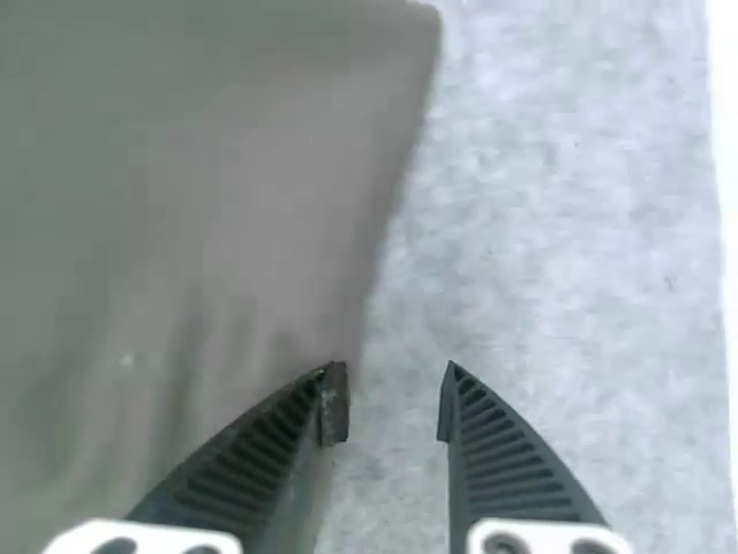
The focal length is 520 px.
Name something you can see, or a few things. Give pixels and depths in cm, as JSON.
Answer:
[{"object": "olive shirt", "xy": [173, 173], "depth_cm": 13.1}]

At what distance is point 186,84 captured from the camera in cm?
13.0

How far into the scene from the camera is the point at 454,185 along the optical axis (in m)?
0.176

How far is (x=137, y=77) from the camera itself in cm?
12.5

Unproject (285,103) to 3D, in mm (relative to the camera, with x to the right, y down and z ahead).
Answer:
(-26, -48, 143)

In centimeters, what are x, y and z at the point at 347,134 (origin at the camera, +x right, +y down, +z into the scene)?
(-1.0, -4.2, 15.4)

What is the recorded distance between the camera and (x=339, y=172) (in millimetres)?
155

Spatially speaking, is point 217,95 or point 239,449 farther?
point 217,95

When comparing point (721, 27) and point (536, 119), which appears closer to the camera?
point (536, 119)

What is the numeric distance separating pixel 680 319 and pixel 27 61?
0.278 meters

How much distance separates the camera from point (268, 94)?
0.460 feet

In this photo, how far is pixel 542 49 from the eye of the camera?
7.14 inches

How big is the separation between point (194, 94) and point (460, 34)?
0.275 ft

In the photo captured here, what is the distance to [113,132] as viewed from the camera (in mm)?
125

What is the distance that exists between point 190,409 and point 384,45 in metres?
0.117

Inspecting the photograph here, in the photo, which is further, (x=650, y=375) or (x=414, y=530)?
(x=650, y=375)

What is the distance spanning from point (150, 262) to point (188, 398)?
0.126 feet

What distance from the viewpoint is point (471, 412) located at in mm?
109
